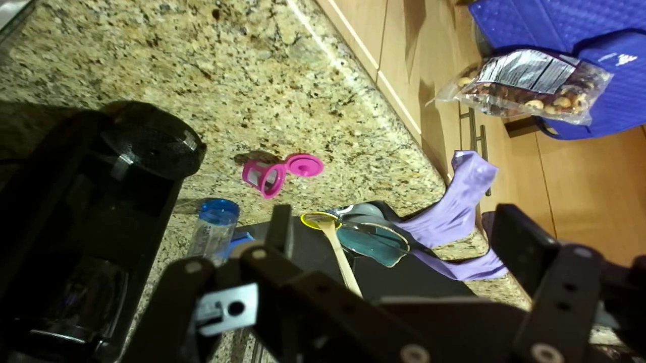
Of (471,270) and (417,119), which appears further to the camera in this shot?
(471,270)

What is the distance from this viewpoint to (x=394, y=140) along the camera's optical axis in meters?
0.454

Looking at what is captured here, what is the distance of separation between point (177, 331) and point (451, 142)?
71.1 centimetres

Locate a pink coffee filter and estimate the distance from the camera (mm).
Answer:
(261, 176), 498 mm

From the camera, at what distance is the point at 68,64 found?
432 millimetres

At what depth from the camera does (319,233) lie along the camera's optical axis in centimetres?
106.1

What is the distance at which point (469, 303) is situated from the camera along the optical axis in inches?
3.81

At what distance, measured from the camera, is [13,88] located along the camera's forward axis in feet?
1.592

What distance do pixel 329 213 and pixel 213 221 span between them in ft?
0.833

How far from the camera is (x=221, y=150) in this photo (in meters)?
0.532

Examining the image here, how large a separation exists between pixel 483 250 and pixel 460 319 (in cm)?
65.2

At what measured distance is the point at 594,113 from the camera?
0.593m

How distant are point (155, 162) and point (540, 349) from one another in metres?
0.533

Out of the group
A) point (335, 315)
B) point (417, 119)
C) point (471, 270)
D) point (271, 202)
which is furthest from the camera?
point (471, 270)

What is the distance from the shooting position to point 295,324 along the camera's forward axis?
9.5cm

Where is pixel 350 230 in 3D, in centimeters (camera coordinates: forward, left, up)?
(87.7, -5.9, -11.4)

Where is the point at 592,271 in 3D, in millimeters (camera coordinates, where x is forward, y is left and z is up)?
(104, -75, -25)

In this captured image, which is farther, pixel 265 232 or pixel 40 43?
pixel 265 232
